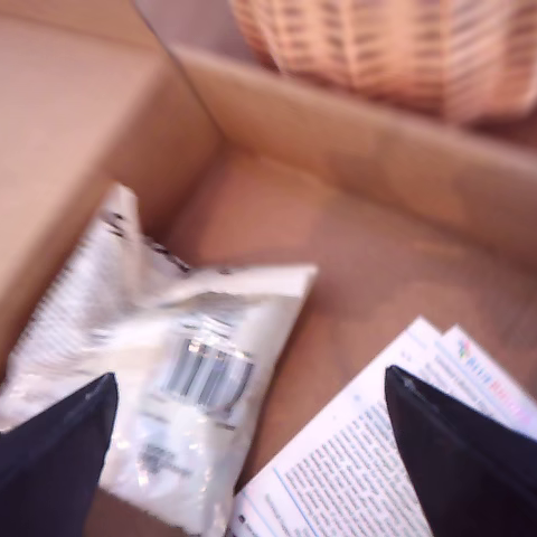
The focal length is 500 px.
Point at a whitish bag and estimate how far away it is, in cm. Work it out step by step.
Location: (191, 340)
Edge pixels: (35, 310), (260, 403)
Size in pixels = sqrt((260 - 35)**2 + (403 - 310)**2) = 243 px
Actual size ~ 9.2 cm
Depth = focal length * actual size / size in pixels = 500 * 9.2 / 243 = 18.9 cm
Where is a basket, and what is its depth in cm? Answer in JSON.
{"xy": [460, 60], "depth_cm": 16.3}
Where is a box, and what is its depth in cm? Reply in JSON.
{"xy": [2, 151], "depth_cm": 22.5}
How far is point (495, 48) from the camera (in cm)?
16.0
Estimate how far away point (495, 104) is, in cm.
18.8
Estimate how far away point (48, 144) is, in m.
0.211
